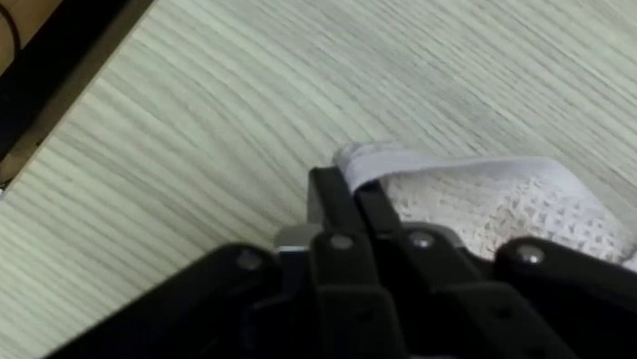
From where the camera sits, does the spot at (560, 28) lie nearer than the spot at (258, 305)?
No

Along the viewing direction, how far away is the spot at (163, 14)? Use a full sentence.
Measured from the camera, the spot at (163, 14) is 9.9 in away.

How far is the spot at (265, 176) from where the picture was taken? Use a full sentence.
Looking through the camera, the spot at (265, 176) is about 10.1 in away.

